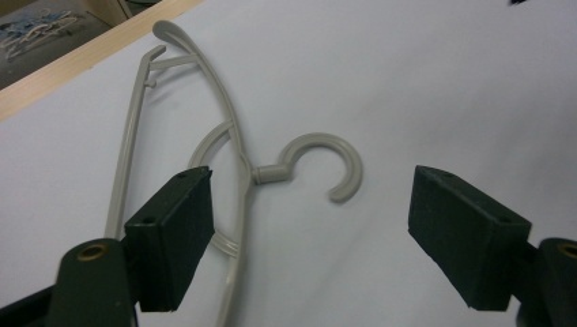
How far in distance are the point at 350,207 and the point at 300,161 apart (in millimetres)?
55

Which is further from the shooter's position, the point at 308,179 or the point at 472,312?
the point at 308,179

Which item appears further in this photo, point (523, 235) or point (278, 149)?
point (278, 149)

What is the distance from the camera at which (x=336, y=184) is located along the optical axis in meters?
0.223

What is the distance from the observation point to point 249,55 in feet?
1.053

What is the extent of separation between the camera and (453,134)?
0.239 meters

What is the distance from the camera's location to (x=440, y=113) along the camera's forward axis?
0.252 meters

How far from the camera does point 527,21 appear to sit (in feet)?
1.026

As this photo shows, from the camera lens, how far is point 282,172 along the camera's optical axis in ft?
0.734

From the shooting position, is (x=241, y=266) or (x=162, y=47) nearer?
(x=241, y=266)

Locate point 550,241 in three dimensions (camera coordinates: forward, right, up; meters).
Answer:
(0.065, 0.058, -0.017)

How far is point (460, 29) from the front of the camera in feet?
1.032

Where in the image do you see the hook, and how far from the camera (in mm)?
(354, 166), 224 mm

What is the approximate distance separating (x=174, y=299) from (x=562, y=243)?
90 millimetres

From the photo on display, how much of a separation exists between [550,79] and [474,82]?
0.212 feet

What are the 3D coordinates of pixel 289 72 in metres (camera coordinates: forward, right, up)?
(0.299, 0.002, 0.091)

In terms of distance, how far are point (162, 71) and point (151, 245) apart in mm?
297

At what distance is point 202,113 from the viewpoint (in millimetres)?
277
